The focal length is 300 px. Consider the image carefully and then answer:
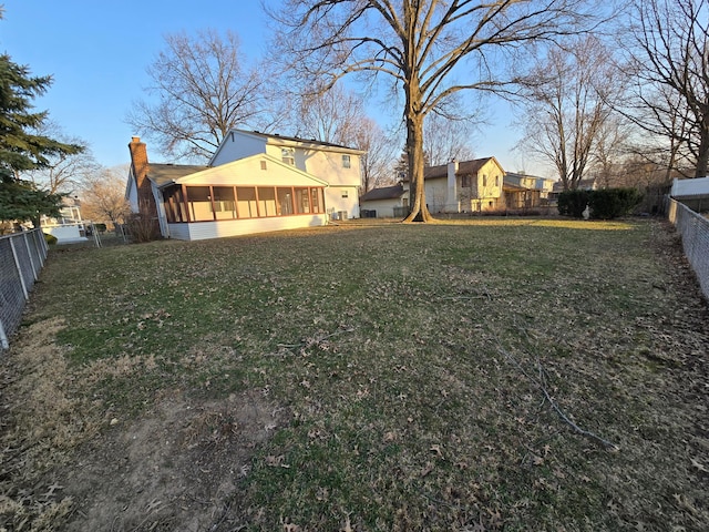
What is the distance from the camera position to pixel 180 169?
19891 mm

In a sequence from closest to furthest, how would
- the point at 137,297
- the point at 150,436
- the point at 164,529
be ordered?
1. the point at 164,529
2. the point at 150,436
3. the point at 137,297

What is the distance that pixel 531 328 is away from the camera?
157 inches

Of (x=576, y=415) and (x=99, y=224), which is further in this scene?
(x=99, y=224)

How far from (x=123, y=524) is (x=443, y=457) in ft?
6.78

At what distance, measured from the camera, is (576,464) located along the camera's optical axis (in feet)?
6.89

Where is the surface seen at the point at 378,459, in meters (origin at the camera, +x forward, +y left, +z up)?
(2.22, -0.17, -1.41)

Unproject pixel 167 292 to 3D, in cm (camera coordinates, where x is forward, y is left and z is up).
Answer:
(582, 357, -50)

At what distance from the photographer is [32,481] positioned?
2.07 m

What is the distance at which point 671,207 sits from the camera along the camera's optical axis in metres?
14.1

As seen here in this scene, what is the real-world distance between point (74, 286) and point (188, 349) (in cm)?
508

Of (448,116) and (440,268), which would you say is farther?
(448,116)

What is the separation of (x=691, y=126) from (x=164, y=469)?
3113cm

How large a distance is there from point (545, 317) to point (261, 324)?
13.2 ft

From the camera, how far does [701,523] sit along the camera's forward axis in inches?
66.7

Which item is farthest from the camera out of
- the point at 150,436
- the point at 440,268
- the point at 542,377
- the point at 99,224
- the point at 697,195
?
the point at 99,224

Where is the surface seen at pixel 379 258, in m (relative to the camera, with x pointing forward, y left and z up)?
(7.78, -0.64, 0.18)

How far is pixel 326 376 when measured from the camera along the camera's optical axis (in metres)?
3.19

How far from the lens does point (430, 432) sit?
2436 mm

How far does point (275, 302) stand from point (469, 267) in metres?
4.24

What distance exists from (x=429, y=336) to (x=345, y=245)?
6515mm

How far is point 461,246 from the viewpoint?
9.07m

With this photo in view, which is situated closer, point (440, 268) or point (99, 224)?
point (440, 268)
